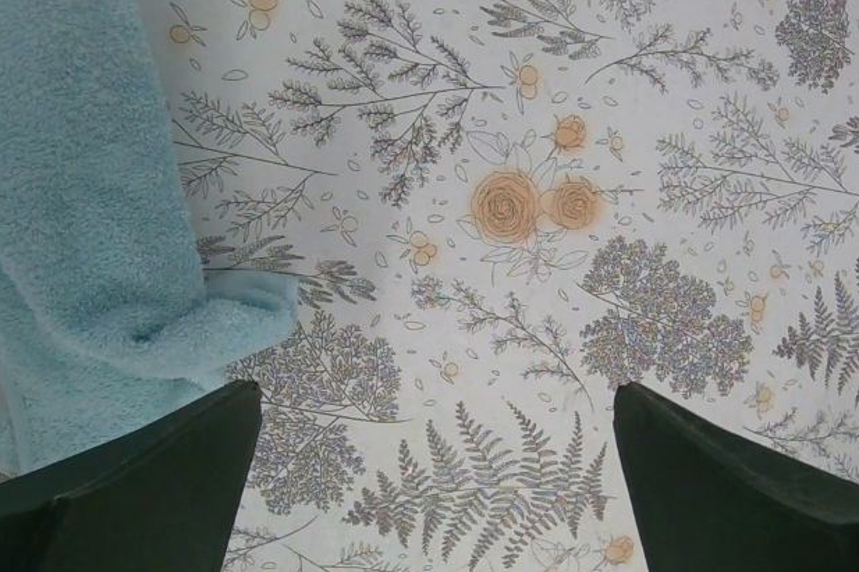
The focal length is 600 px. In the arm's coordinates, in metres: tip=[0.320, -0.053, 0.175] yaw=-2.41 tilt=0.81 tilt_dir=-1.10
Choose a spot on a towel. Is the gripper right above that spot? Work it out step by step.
Towel: pixel (16, 73)
Going straight down, the gripper lands at: (355, 324)
Error right in the picture ≈ -0.121 m
Error up in the picture ≈ 0.095 m
Picture right, in the arm's axes = (cos(yaw), sin(yaw)) = (cos(-2.41), sin(-2.41)) = (-0.744, -0.668)
Picture up, in the arm's axes = (-sin(yaw), cos(yaw)) = (0.668, -0.744)
Move = error right * picture right + error up * picture up = -0.121 * (-0.744, -0.668) + 0.095 * (0.668, -0.744) = (0.153, 0.010) m
Goal = tip + move = (0.320, -0.053) + (0.153, 0.010) = (0.473, -0.043) m
Distance to move = sqrt(0.153^2 + 0.010^2) = 0.153 m
Lined up (within 0.02 m)? 0.153 >= 0.02, so no
